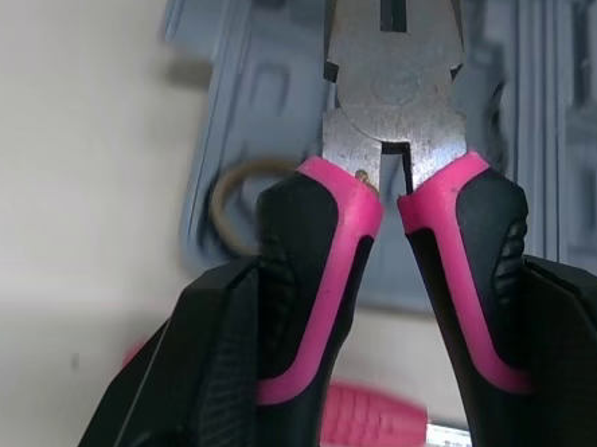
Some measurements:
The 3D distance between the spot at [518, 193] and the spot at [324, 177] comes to 33 mm.
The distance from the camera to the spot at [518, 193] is 87 mm.
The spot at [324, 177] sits 91 mm from the camera.
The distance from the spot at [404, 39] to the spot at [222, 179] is 99 mm.
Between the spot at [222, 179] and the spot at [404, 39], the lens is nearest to the spot at [404, 39].
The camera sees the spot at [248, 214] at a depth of 186 mm.
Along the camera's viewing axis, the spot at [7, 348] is 176 mm out.
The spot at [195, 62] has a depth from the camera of 212 mm.
